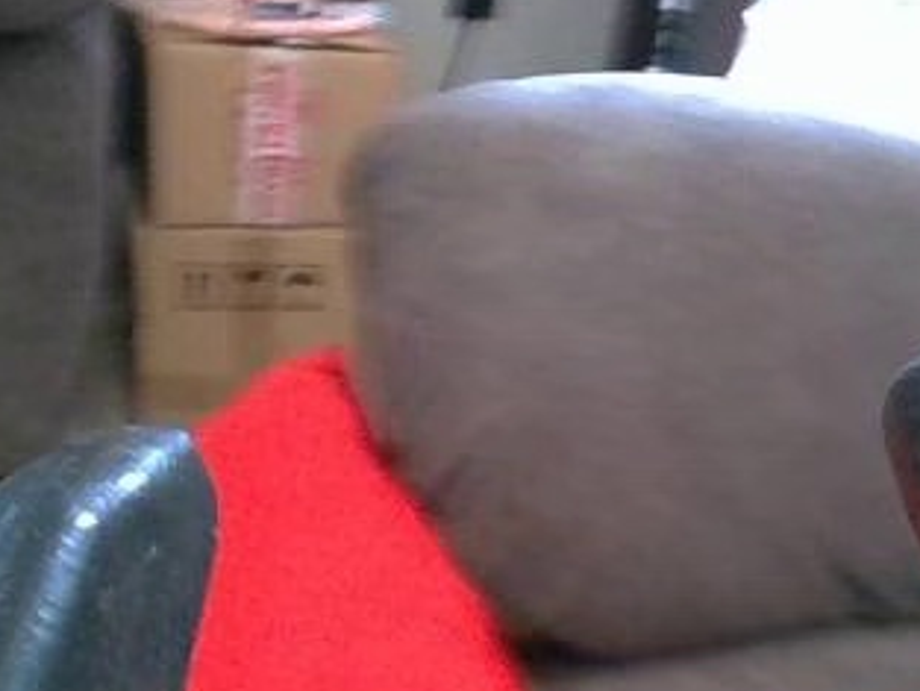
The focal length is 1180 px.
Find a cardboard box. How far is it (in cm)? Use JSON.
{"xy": [257, 130], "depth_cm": 111.1}
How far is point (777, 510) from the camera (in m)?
0.41
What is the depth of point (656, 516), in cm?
40.3
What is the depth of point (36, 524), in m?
0.07
